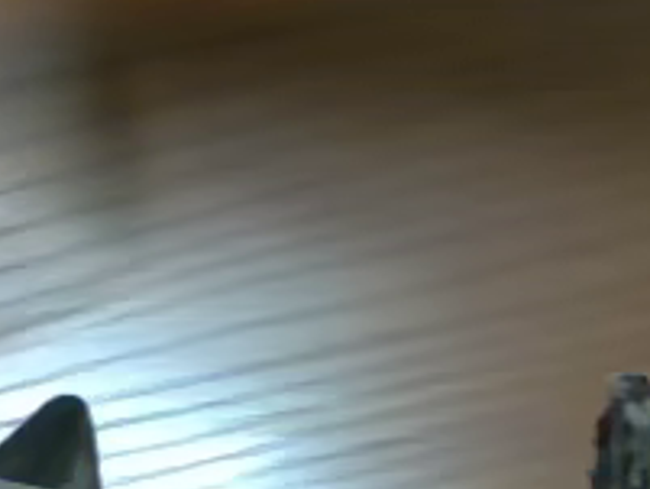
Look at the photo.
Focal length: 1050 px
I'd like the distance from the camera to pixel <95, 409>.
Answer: About 147 mm from the camera.
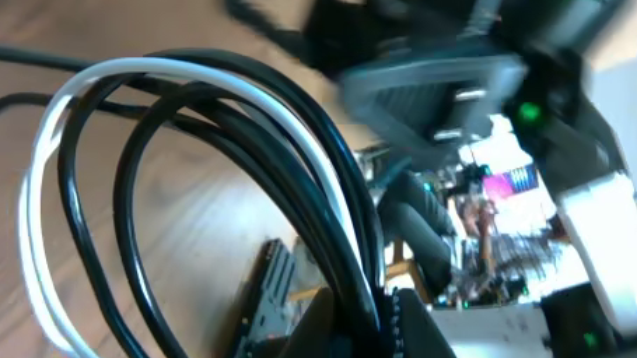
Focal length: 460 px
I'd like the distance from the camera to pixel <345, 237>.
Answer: About 85 mm from the camera.
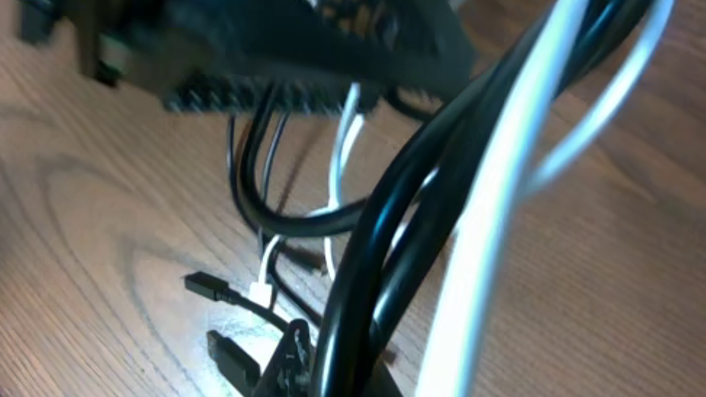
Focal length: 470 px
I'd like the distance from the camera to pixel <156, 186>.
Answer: About 343 mm from the camera.
